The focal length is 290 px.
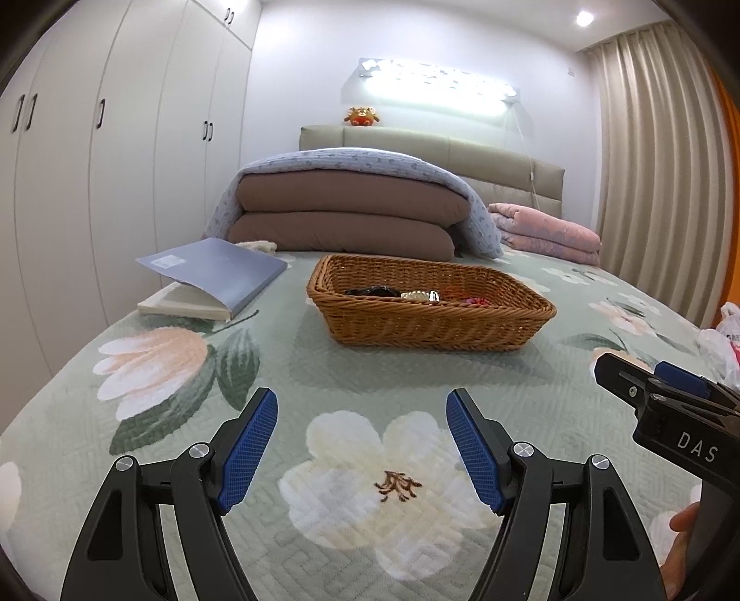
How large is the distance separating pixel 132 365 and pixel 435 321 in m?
0.324

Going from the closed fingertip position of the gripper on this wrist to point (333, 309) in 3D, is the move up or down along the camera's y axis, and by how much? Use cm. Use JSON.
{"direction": "up", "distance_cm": 4.1}

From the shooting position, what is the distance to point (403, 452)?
0.591 ft

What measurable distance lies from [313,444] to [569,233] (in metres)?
1.529

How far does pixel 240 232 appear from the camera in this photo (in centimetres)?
68.9

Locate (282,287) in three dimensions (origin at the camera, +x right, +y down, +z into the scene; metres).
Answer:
(-0.135, -0.047, 0.460)

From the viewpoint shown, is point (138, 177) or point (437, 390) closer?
point (437, 390)

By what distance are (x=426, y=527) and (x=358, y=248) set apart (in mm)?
662

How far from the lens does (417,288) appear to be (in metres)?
0.424

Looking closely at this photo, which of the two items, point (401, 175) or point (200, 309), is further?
point (401, 175)

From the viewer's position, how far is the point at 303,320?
0.354 m

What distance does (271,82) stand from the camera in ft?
4.888

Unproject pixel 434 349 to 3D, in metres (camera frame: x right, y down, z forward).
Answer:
(0.078, 0.036, 0.309)

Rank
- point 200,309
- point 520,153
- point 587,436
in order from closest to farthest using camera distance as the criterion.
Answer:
point 587,436, point 200,309, point 520,153

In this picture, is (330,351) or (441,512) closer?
(441,512)

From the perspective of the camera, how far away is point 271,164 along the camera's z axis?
633mm

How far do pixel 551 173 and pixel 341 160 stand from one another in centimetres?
176.4

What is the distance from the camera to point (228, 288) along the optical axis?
0.372m

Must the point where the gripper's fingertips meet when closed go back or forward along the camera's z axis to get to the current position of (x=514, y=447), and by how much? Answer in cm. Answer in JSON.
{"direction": "back", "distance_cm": 6.2}

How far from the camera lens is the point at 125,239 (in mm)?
852

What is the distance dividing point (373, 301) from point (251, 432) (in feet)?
0.610

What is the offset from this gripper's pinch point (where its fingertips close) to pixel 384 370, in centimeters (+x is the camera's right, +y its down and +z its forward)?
(2.0, 1.6, 13.9)

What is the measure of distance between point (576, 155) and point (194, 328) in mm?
2640

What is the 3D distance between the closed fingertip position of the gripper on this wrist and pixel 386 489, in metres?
0.075

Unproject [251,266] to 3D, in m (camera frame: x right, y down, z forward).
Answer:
(-0.198, -0.088, 0.470)

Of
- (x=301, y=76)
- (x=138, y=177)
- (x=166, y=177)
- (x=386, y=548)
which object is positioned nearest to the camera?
(x=386, y=548)

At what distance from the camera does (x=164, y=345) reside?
26.8cm
